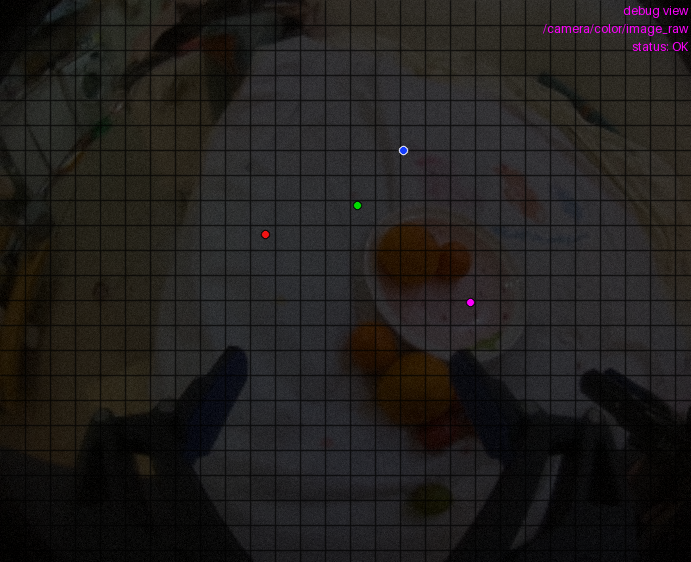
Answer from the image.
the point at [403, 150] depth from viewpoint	39.8 centimetres
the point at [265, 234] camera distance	25.4 centimetres
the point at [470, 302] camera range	28.2 centimetres
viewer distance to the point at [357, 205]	31.7 centimetres
